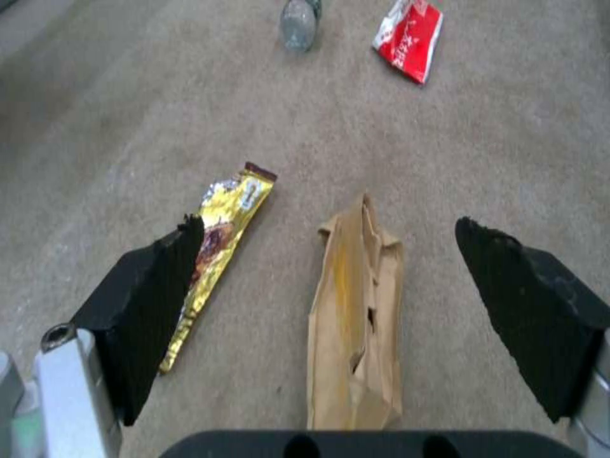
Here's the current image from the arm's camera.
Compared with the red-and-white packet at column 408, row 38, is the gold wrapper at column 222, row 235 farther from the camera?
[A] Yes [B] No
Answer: [B] No
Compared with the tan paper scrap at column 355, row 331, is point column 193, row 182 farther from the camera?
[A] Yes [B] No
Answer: [A] Yes
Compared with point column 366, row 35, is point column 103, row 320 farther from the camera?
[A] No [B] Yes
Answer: [A] No
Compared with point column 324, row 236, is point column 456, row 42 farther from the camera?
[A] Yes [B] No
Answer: [A] Yes
